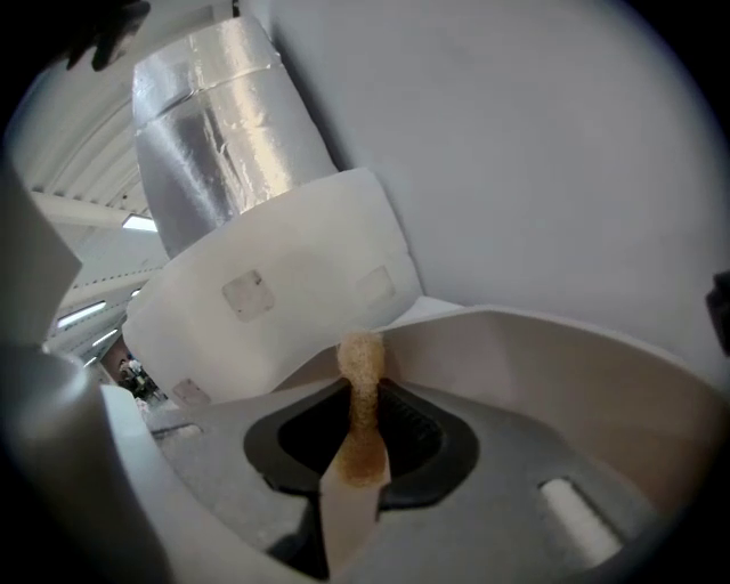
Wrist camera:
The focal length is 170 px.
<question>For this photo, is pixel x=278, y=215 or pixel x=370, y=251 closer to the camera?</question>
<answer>pixel x=278, y=215</answer>
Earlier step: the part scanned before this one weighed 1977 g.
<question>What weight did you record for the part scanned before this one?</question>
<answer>1977 g</answer>
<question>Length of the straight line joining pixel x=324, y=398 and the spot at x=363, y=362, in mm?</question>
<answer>roughly 36 millimetres</answer>
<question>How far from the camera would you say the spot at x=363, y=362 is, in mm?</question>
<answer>roughly 105 millimetres</answer>
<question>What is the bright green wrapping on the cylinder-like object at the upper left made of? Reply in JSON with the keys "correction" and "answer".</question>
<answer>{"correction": "The wrapping is silver, not bright green.", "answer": "It looks like shiny foil or metallic tape."}</answer>
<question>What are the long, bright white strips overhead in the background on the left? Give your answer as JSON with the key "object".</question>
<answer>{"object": "ceiling lights"}</answer>
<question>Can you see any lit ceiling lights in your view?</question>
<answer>Yes, on the left.</answer>
